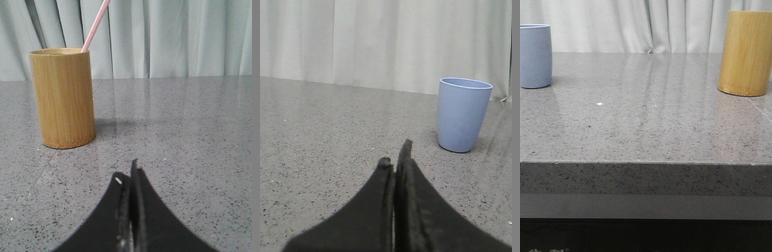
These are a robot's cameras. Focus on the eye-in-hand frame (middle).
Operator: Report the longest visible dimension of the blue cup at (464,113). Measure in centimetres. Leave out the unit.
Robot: 12.3
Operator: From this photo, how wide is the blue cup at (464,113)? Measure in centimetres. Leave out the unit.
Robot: 6.9
